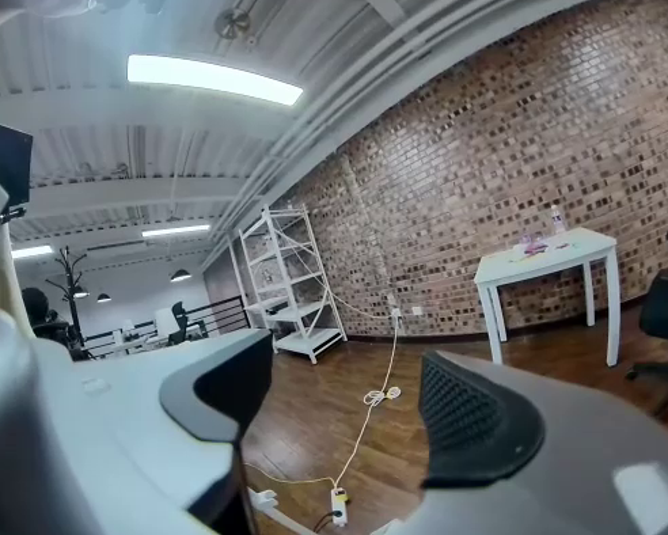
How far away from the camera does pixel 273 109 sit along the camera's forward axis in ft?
6.261

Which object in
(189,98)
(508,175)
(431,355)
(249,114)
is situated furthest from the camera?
(249,114)

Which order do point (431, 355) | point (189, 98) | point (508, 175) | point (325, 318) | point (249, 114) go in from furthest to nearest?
point (325, 318) → point (249, 114) → point (189, 98) → point (508, 175) → point (431, 355)

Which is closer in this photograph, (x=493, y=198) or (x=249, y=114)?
(x=493, y=198)

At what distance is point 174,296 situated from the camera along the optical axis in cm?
461.7

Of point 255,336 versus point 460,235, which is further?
point 460,235

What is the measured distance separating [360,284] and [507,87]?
2.372 m

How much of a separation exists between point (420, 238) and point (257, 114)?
2.216 m

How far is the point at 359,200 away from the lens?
211.7 centimetres

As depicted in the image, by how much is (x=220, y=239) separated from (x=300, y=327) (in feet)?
13.582

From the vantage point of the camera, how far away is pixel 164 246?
4.103 m

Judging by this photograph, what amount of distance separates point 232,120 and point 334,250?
1910 millimetres

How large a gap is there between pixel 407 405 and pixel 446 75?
2614 millimetres

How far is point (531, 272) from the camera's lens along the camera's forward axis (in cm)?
80.1

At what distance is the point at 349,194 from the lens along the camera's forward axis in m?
2.185

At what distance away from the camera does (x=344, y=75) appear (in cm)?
126.7

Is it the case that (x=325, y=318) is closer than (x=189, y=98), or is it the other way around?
(x=189, y=98)

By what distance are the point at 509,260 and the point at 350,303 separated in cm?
182.7

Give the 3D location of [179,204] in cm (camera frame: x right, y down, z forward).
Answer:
(-297.3, -110.6, 330.1)

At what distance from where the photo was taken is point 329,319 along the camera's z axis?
293.6 cm

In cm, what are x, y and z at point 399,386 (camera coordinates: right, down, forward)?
(50.1, 94.8, 149.8)

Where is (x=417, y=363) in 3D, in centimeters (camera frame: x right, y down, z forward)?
(73.0, 87.4, 171.4)

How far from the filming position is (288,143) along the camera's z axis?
7.091 feet
